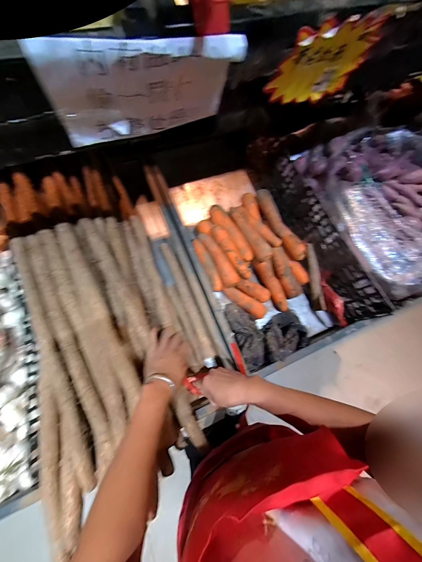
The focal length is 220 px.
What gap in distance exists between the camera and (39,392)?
439mm

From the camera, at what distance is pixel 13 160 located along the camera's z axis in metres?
0.281

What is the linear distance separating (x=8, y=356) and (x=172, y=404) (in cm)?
39.6

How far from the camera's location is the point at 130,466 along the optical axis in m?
0.260

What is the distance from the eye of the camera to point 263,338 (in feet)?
1.835

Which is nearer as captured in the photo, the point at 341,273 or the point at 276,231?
the point at 341,273

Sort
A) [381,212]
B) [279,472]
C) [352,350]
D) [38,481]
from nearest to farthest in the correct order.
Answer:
[279,472]
[38,481]
[381,212]
[352,350]

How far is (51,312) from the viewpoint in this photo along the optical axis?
0.470m

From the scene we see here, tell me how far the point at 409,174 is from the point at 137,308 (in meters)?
0.843

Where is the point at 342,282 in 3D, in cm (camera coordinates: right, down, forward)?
(34.9, 0.3, 57.7)

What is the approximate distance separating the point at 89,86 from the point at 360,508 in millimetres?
444

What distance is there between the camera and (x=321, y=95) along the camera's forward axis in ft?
1.278

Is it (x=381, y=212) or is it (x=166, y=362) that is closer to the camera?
(x=166, y=362)

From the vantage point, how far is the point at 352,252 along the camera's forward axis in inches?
20.18

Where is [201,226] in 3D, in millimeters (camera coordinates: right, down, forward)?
(-30, -166, 662)

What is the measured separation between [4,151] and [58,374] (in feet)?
1.284

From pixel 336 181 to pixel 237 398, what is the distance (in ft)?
1.938

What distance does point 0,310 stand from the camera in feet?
1.795

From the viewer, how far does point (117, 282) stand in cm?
48.1

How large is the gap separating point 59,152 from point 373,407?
1.795 m

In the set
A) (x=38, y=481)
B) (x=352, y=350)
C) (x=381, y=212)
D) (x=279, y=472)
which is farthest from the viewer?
(x=352, y=350)

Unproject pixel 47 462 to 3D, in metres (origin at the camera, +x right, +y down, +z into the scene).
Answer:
(-0.305, 0.339, 0.405)

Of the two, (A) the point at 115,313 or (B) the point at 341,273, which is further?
(B) the point at 341,273
